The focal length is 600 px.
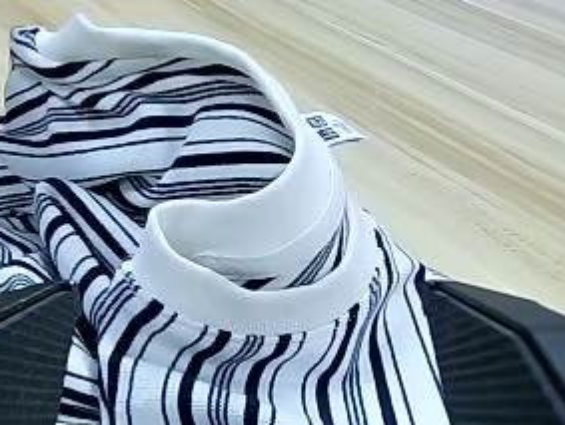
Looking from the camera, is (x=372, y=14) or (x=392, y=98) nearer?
(x=392, y=98)

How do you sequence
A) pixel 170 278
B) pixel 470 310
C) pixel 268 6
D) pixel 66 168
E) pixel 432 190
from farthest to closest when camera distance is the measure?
pixel 268 6
pixel 432 190
pixel 66 168
pixel 170 278
pixel 470 310

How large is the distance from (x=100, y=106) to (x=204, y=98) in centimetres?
3.5

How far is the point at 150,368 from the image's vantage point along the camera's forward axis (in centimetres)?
14.9

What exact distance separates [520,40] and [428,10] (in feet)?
0.340

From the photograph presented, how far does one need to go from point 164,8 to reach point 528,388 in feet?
1.679

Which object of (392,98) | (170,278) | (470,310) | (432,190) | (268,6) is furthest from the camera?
(268,6)

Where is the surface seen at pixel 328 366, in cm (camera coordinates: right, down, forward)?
(1.2, 4.1, 15.9)

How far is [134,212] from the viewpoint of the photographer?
17.9 cm

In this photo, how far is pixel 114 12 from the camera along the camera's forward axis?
1.597 ft

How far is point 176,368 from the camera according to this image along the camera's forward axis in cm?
14.9

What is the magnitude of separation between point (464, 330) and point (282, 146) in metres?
0.090

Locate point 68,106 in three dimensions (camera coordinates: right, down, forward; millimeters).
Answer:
(-65, -32, 185)

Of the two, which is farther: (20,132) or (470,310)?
(20,132)

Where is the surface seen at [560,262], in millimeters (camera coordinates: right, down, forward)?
(134, 25, 298)

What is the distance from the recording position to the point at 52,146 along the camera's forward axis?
190mm

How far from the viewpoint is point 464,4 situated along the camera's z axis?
2.485 feet

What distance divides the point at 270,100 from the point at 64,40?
0.066 m

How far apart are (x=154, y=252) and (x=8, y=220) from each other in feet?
0.272

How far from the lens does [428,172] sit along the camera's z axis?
1.161ft

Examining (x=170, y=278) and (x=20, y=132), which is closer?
(x=170, y=278)

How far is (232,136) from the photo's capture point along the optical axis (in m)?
0.165

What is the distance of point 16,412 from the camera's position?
0.251 ft
